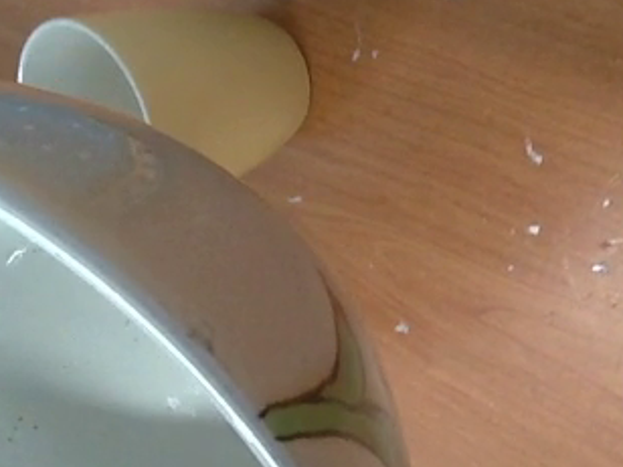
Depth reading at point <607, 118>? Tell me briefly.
It's roughly 0.279 m from the lens.

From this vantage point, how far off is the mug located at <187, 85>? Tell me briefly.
It's 0.297 m away.

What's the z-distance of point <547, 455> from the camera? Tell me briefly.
I'd say 0.345 m.

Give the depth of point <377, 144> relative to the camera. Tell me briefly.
0.351 m, roughly.

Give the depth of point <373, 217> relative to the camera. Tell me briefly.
Depth: 0.365 m.

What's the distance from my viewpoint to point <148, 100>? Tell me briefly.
I'd estimate 0.281 m.

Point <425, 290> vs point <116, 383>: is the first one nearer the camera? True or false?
False.

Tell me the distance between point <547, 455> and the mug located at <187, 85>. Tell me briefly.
Best guess: 0.221 m.

